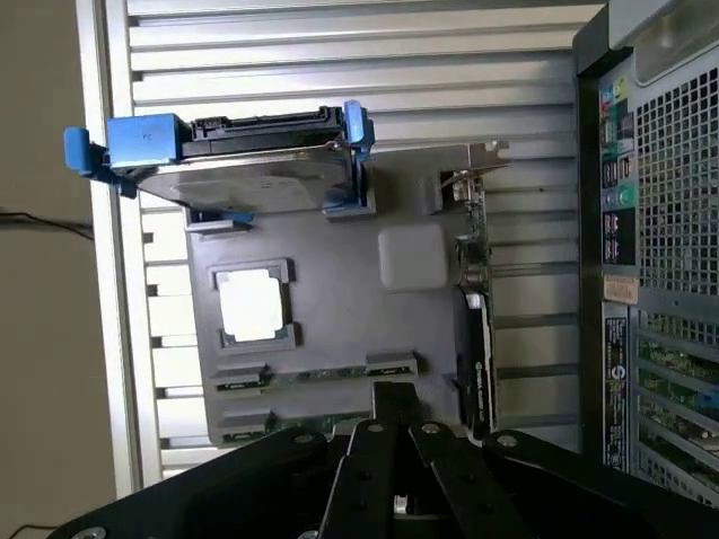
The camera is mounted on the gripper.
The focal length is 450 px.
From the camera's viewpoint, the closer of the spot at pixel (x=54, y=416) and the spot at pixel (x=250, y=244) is the spot at pixel (x=250, y=244).
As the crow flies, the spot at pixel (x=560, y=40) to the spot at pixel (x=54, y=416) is 57.6 inches.
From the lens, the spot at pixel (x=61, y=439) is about 48.2 inches away.
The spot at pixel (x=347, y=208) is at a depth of 11.8 inches.
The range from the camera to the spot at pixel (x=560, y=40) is 13.2 inches.
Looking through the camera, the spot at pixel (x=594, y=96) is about 12.4 inches away.
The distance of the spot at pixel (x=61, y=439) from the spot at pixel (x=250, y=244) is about 50.1 inches.
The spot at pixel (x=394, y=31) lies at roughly 13.4 inches from the camera.
